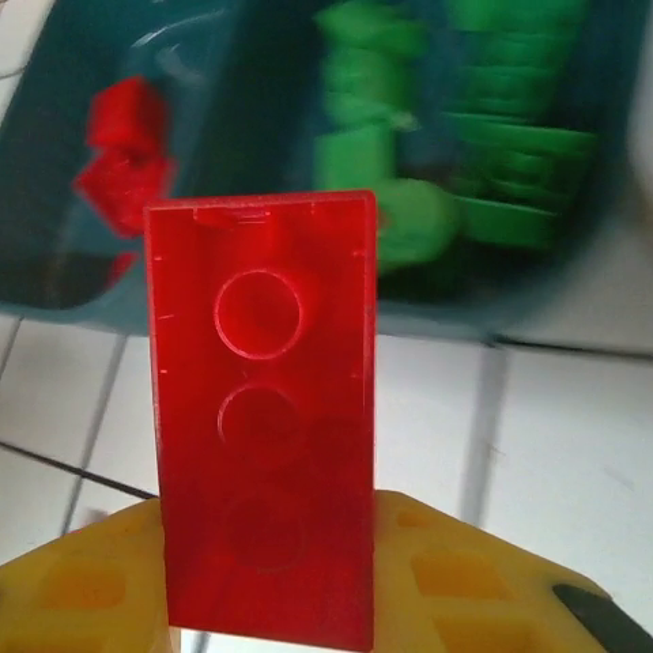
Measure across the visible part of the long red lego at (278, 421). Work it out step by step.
Physical size ≈ 2.8 cm
Edges: (155, 421), (373, 421)
Size in the image = 373 - 155 = 218 px
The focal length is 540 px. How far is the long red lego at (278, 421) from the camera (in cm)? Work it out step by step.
Depth = focal length · physical size / size in the image = 540 · 2.8 / 218 = 6.9 cm
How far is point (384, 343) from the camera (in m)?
0.24
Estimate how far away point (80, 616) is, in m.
0.06
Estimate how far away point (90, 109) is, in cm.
36.9
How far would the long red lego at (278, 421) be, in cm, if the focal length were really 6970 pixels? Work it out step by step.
Depth = focal length · physical size / size in the image = 6970 · 2.8 / 218 = 89.5 cm
